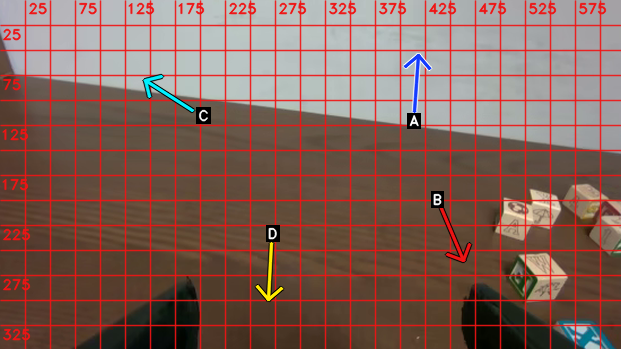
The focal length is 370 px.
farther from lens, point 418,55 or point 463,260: point 418,55
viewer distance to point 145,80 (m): 0.626
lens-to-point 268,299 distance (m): 0.294
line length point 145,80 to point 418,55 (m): 0.447
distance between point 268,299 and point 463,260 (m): 0.190
